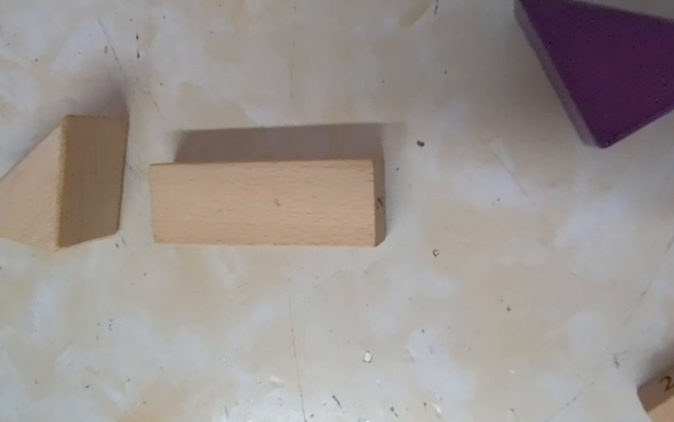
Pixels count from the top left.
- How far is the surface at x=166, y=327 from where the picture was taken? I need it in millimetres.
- roughly 208 millimetres
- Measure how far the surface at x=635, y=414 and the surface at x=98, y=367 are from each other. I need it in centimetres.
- roughly 18.8 centimetres
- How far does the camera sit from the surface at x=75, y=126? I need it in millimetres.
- roughly 180 millimetres
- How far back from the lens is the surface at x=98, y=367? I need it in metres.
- roughly 0.219 metres
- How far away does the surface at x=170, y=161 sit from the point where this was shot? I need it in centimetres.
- roughly 20.1 centimetres
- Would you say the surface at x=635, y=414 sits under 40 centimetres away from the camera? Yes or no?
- yes
